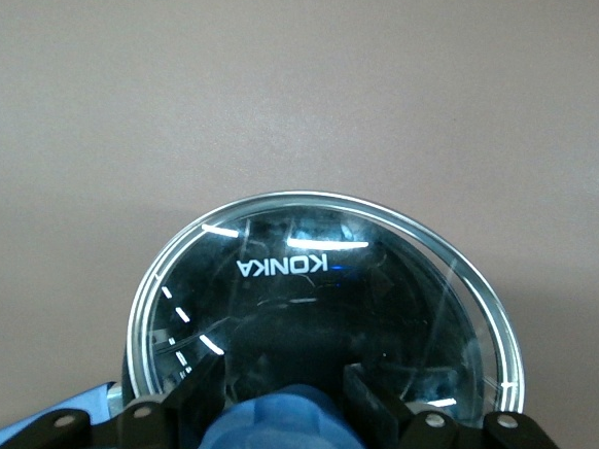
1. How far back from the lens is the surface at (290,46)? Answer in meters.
Looks like 0.262 meters.
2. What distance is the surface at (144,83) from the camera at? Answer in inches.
It's about 10.6 inches away.
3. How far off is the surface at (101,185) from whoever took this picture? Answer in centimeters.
I'd say 27.6 centimeters.
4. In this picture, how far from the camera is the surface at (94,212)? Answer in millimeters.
That's 277 millimeters.
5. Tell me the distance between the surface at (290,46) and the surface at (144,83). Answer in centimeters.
About 10.1 centimeters.
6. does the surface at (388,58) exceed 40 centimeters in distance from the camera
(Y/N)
N
